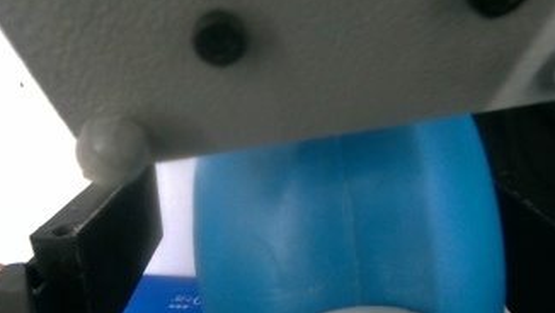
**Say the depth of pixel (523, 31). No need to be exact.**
0.05 m

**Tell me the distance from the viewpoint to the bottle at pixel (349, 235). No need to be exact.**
0.06 m

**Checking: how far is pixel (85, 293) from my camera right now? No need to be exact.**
0.07 m

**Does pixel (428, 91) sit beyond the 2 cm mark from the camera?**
yes

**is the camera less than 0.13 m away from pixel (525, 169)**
no

